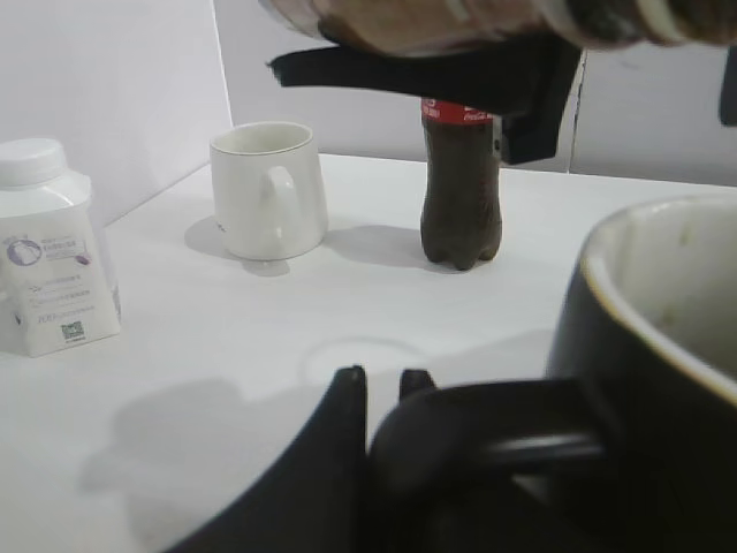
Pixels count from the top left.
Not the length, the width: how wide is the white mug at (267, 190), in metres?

0.086 metres.

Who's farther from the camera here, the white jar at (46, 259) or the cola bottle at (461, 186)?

The cola bottle.

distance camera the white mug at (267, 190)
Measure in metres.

0.412 metres.

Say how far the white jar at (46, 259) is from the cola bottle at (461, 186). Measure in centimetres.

26.2 centimetres.

